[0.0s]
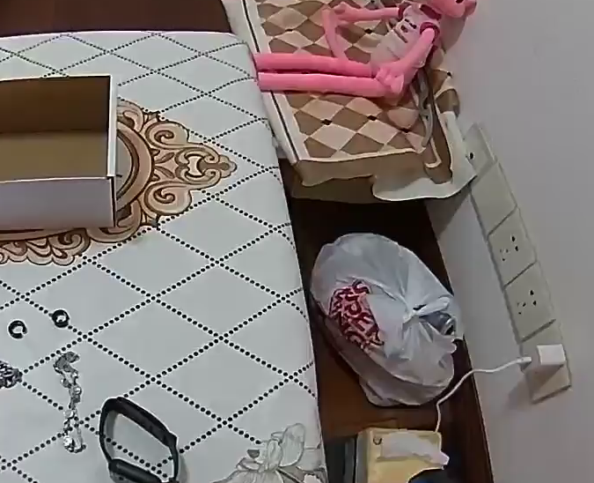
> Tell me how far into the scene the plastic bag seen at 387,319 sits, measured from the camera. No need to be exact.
It's about 78 cm away.
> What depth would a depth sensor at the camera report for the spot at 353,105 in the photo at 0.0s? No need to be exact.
Approximately 94 cm.
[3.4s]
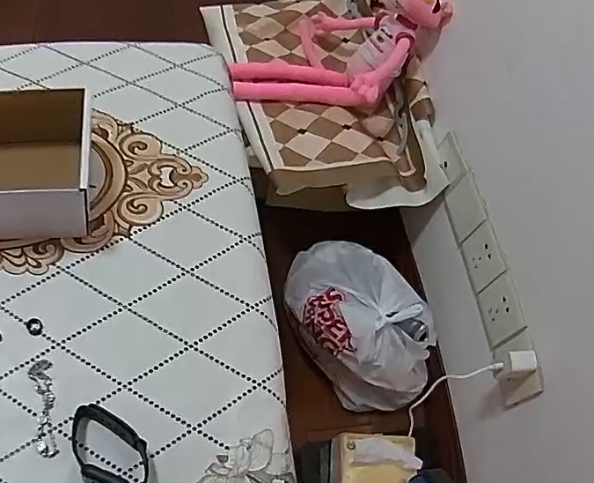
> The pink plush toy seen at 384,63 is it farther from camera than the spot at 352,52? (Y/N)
N
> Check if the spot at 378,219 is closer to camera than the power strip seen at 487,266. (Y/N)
N
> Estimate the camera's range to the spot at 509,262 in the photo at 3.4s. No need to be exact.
It's 77 cm away.
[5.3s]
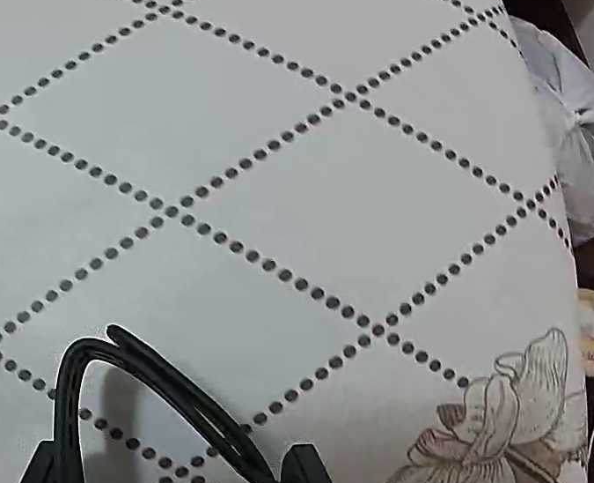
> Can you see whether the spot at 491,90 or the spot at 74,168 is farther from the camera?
The more distant is the spot at 491,90.
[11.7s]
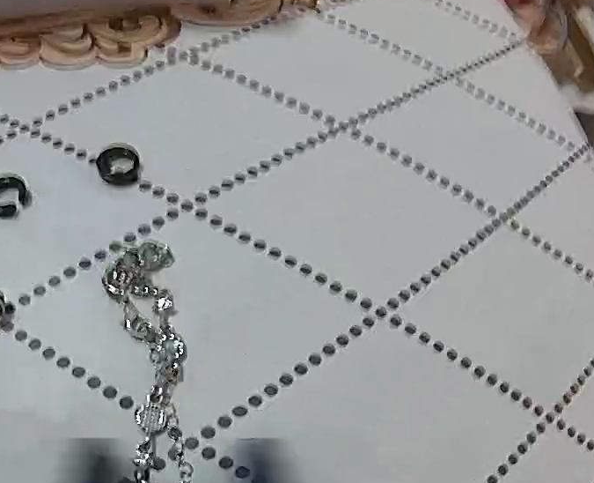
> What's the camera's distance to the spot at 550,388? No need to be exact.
15 cm, roughly.
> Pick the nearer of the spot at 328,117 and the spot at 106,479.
The nearer one is the spot at 106,479.
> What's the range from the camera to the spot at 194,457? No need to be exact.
It's roughly 12 cm from the lens.
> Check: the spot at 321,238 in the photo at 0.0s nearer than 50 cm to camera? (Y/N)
N
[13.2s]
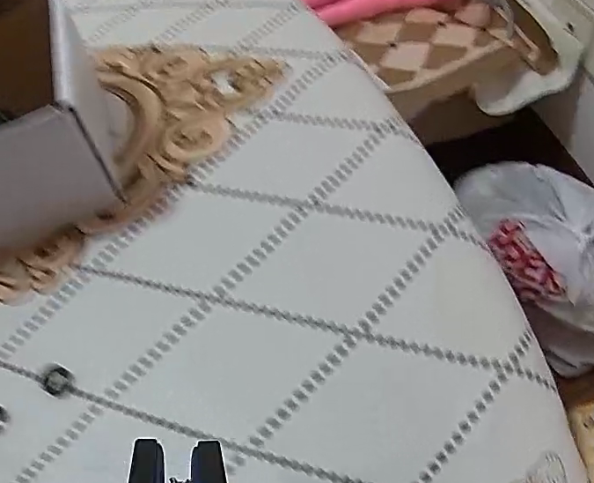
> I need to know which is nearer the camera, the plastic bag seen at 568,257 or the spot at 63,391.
the spot at 63,391
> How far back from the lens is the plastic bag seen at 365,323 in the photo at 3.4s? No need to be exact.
Estimated at 79 cm.
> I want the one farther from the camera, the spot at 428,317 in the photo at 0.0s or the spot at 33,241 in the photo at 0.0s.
The more distant is the spot at 428,317 in the photo at 0.0s.
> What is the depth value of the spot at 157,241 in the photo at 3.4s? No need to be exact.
I'd say 47 cm.
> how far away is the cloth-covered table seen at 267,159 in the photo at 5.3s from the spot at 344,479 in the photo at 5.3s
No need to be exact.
That's roughly 9 cm.
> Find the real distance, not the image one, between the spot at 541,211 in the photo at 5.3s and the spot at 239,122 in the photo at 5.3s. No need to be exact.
My estimate is 10 cm.
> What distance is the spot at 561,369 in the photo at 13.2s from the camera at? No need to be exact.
61 cm or so.
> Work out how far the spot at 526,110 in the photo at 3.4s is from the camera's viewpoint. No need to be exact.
The depth is 71 cm.
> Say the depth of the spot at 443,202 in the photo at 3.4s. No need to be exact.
93 cm or so.
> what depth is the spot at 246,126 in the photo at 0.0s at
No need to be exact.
Approximately 54 cm.
